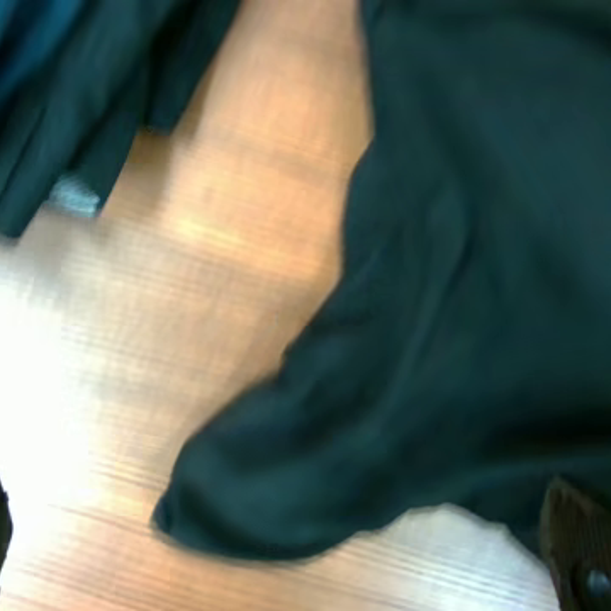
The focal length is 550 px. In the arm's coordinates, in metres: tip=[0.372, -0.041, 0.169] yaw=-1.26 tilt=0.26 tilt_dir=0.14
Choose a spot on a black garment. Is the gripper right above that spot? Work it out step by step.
Black garment: pixel (567, 323)
Going straight down, the gripper lands at: (261, 302)
Error right in the image ≈ 0.154 m
Error up in the image ≈ -0.010 m
Image right, in the arm's axes = (cos(yaw), sin(yaw)) = (cos(-1.26), sin(-1.26)) = (0.306, -0.952)
Image up, in the arm's axes = (-sin(yaw), cos(yaw)) = (0.952, 0.306)
Move = error right · image right + error up · image up = 0.154 · (0.306, -0.952) + (-0.010) · (0.952, 0.306) = (0.038, -0.150) m
Target = tip + move = (0.372, -0.041) + (0.038, -0.150) = (0.410, -0.191) m
Distance to move = √(0.038² + (-0.150)²) = 0.155 m
Lined up (within 0.02 m)? 0.155 ≥ 0.02, so no
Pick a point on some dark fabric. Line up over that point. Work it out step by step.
Dark fabric: pixel (114, 87)
Going straight down, the gripper lands at: (261, 302)
Error right in the image ≈ -0.055 m
Error up in the image ≈ 0.090 m
Image right, in the arm's axes = (cos(yaw), sin(yaw)) = (cos(-1.26), sin(-1.26)) = (0.306, -0.952)
Image up, in the arm's axes = (-sin(yaw), cos(yaw)) = (0.952, 0.306)
Move = error right · image right + error up · image up = -0.055 · (0.306, -0.952) + 0.090 · (0.952, 0.306) = (0.069, 0.080) m
Target = tip + move = (0.372, -0.041) + (0.069, 0.080) = (0.441, 0.039) m
Distance to move = √(0.069² + 0.080²) = 0.106 m
Lined up before the move (within 0.02 m)? 0.106 ≥ 0.02, so no
